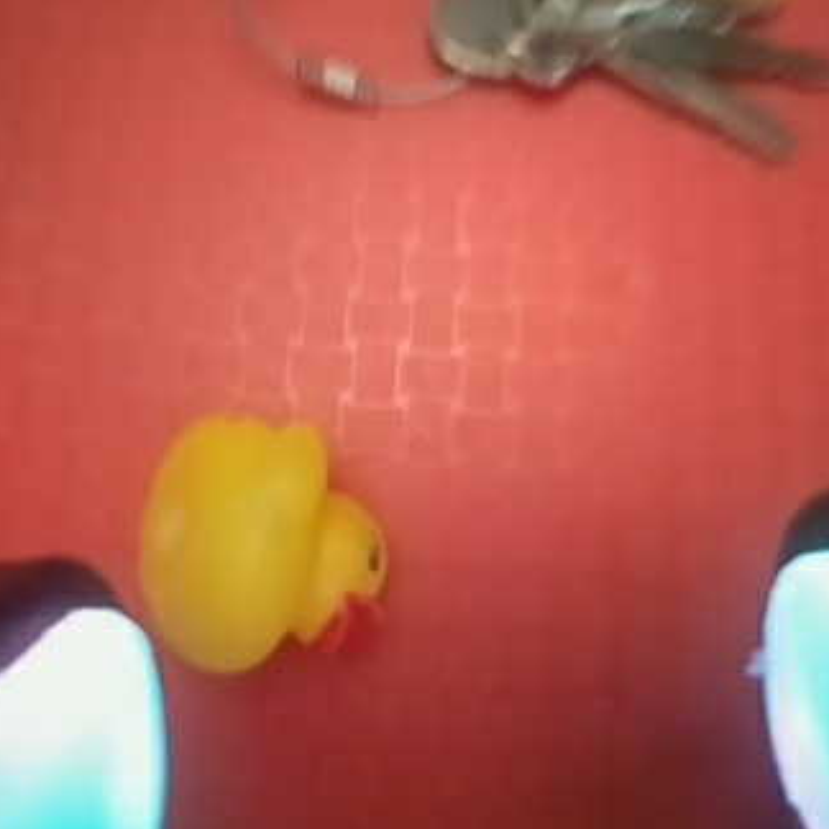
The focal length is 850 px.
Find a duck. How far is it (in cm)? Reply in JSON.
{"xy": [264, 559], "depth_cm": 9.8}
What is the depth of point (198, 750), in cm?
11.1
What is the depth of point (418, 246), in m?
0.128
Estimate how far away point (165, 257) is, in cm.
12.5
